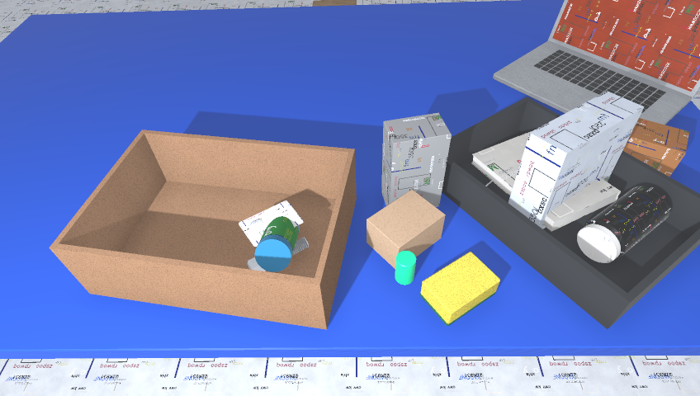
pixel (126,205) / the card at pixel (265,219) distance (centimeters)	25.2
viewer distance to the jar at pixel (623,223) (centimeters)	66.2
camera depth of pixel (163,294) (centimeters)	64.9
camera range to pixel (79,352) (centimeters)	63.5
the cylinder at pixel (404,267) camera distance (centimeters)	64.9
